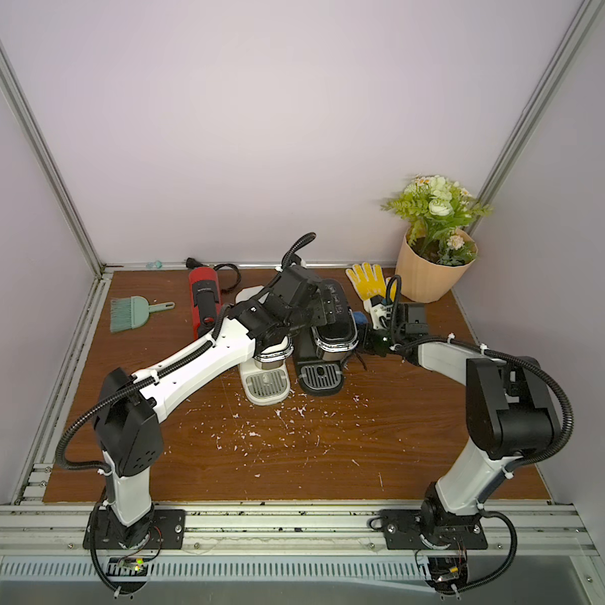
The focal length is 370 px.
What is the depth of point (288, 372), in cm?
96.2
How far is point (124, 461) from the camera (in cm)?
47.0
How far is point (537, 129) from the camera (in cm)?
87.3
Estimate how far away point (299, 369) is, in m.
0.965
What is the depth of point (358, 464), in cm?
83.2
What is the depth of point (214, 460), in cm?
84.7
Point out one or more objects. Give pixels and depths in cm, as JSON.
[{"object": "potted artificial plant", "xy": [439, 244], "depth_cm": 105.4}, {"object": "red coffee machine", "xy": [205, 288], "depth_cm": 91.3}, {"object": "black power cord", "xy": [190, 262], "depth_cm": 124.6}]
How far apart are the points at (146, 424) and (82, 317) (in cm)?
84.8
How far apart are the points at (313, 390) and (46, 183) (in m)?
0.897
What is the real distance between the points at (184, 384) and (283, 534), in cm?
48.0
